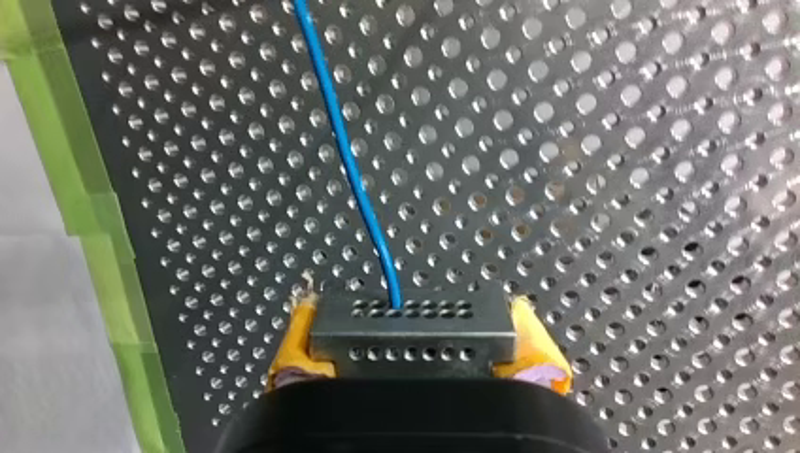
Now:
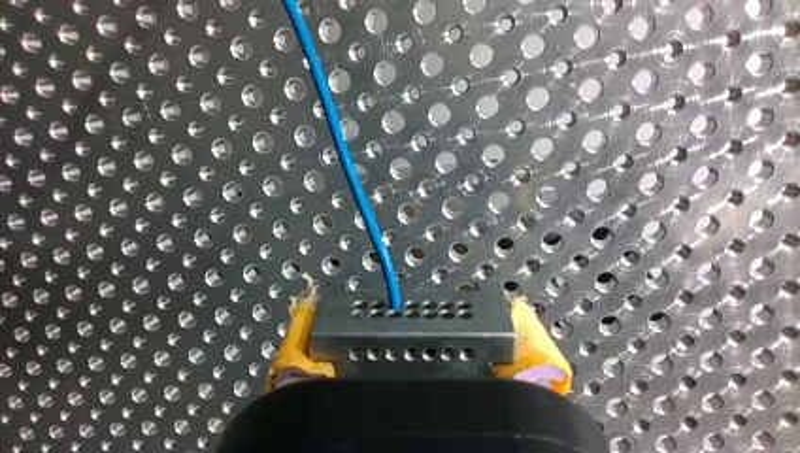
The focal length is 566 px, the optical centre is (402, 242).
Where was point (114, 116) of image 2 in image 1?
[319, 186]
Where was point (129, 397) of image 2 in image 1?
hidden
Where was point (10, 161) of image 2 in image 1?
[232, 220]
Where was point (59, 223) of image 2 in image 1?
[270, 269]
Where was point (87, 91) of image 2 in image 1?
[299, 167]
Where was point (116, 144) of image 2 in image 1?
[319, 208]
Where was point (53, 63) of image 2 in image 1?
[271, 145]
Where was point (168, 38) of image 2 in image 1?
[367, 126]
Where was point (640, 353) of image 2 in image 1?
[773, 382]
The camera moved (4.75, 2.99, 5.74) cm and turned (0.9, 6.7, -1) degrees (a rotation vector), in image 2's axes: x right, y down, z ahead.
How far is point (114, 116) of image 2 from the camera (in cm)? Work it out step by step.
Same point in image 1: (319, 186)
Lens distortion: small
With the camera's turn undone = (319, 186) rotated by (-0.9, -6.7, 1) degrees = (251, 192)
Parallax in x = 251 - 114 = 137 px
Pixels from centre = 251 - 402 = -151 px
Depth = (focal length * move right - pixels from centre * move ahead) / parallax = (566 * 4.75 - (-151) * 5.74) / 137 = (2688.5 - (-866.74)) / 137 = 3555.24 / 137 = 26.0 cm
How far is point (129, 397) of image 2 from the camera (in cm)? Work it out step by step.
Same point in image 1: hidden, so can't triangulate
Estimated depth ≈ 30.5 cm
